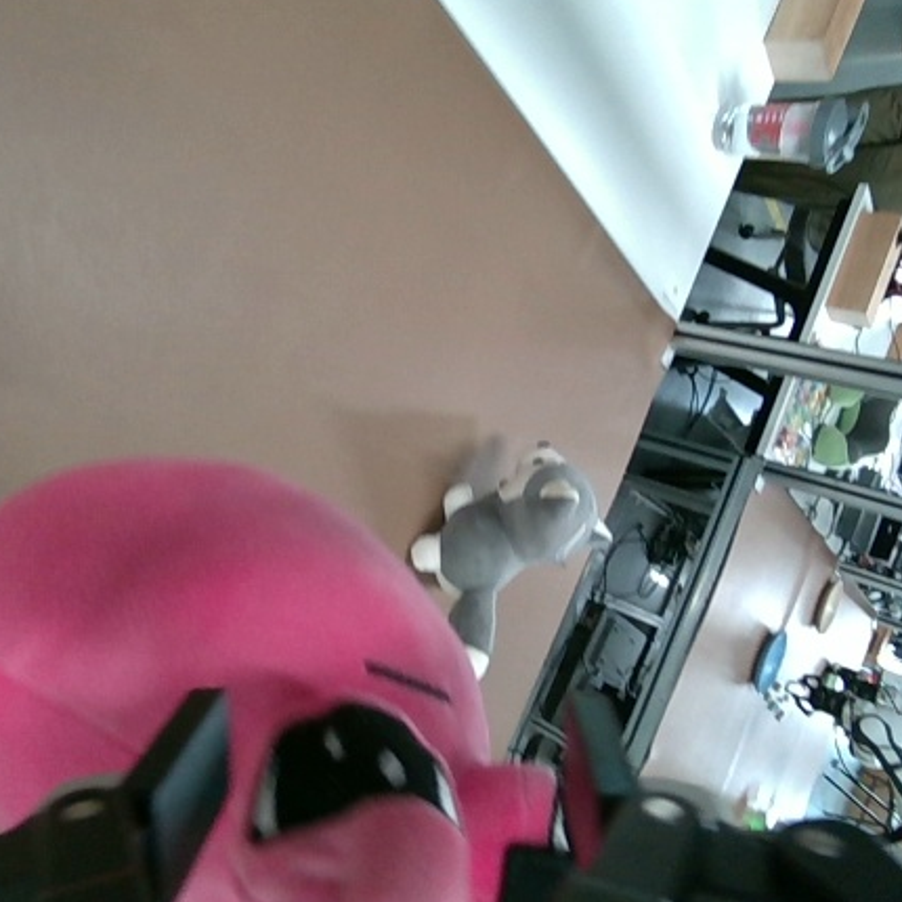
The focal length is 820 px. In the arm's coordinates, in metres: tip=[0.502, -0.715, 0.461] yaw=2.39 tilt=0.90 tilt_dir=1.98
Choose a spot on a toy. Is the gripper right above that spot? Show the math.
Toy: at (126, 586)
Going straight down, the gripper lands at: (275, 678)
Error right in the image ≈ -0.016 m
Error up in the image ≈ 0.020 m
Image right, in the arm's axes = (cos(yaw), sin(yaw)) = (cos(2.39), sin(2.39)) = (-0.731, 0.683)
Image up, in the arm's axes = (-sin(yaw), cos(yaw)) = (-0.683, -0.731)
Move = error right × image right + error up × image up = -0.016 × (-0.731, 0.683) + 0.020 × (-0.683, -0.731) = (-0.002, -0.026) m
Goal = tip + move = (0.502, -0.715) + (-0.002, -0.026) = (0.500, -0.741) m
Length of the move = √((-0.002)² + (-0.026)²) = 0.026 m
Lined up (within 0.02 m)? 0.026 ≥ 0.02, so no
